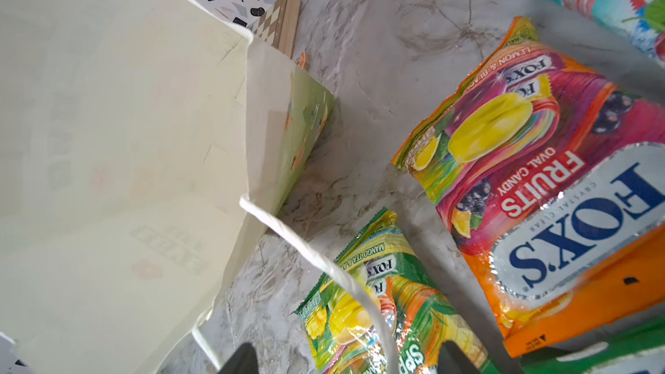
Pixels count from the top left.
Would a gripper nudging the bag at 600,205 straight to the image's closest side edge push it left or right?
Right.

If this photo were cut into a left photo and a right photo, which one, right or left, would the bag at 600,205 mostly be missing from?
Left.

